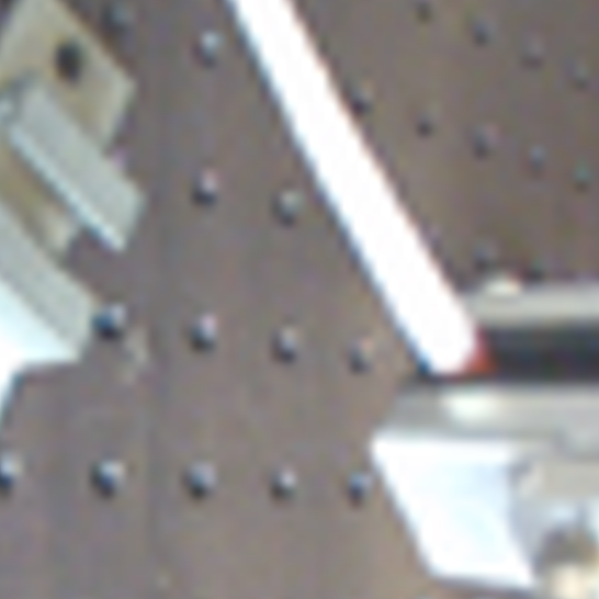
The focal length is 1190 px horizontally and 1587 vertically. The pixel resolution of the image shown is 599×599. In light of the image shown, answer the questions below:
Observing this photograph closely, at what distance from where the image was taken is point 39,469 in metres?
0.237

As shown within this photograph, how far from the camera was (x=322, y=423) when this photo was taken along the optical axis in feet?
0.956

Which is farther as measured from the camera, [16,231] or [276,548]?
[276,548]

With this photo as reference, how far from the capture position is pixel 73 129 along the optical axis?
0.215m

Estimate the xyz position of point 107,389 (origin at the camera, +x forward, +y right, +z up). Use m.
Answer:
(0.249, -0.041, -0.014)

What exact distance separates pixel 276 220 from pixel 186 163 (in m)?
0.028

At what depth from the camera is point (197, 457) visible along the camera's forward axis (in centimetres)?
26.4

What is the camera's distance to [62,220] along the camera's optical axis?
0.784 feet

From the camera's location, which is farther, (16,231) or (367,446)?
(367,446)

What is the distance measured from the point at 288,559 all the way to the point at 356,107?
91 millimetres

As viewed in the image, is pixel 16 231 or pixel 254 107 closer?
pixel 16 231

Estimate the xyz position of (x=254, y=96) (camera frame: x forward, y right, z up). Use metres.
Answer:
(0.282, -0.011, 0.036)

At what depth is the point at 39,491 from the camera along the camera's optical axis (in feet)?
0.775

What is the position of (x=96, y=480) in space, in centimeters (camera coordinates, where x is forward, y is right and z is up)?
(25.1, -4.4, -2.9)

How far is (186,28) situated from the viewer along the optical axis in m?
0.269

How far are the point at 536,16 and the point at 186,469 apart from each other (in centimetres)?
17.1

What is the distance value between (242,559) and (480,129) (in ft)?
0.414

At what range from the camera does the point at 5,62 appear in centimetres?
23.3

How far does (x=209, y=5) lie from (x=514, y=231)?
119 millimetres

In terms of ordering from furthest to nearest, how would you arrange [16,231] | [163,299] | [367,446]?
[367,446] > [163,299] > [16,231]

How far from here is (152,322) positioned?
0.258 m

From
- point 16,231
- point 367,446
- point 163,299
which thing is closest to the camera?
point 16,231

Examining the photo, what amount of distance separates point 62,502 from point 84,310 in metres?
0.041
